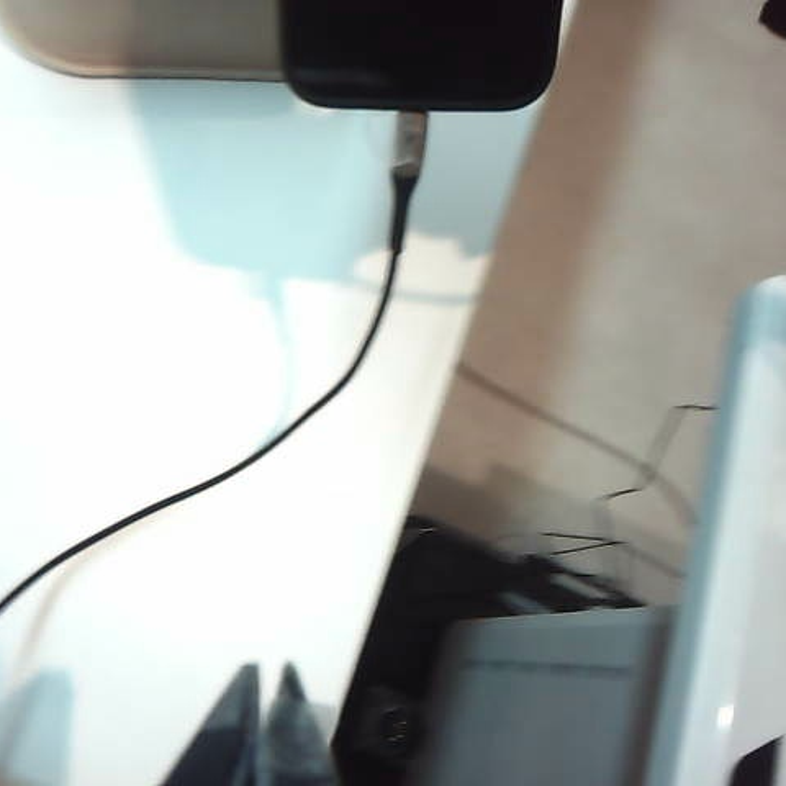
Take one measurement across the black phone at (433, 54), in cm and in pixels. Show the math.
True size ~ 7.9 cm
Opposite edges: (282, 54), (555, 54)
Size in the image = 555 - 282 = 273 px
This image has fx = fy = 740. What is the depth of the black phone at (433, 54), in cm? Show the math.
Depth = focal length * true size / size in the image = 740 * 7.9 / 273 = 21.4 cm
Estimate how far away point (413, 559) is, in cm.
96.9
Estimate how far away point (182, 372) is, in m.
0.319
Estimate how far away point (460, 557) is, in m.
0.984
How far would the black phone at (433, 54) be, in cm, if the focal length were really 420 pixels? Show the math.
Depth = focal length * true size / size in the image = 420 * 7.9 / 273 = 12.2 cm
